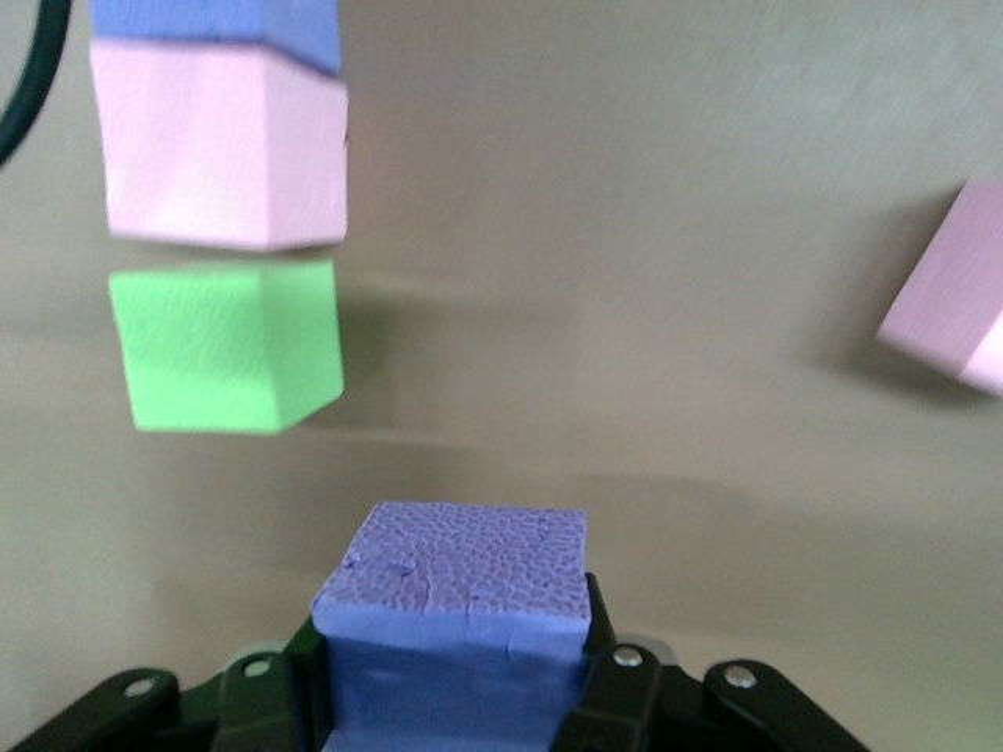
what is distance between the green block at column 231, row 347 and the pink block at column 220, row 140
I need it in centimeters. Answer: approximately 6.9 cm
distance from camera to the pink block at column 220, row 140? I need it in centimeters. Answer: approximately 19.2 cm
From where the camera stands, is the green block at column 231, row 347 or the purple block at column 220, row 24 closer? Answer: the purple block
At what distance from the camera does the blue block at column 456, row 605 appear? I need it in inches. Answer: approximately 5.1 in
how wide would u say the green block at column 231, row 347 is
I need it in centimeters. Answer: approximately 8.2 cm
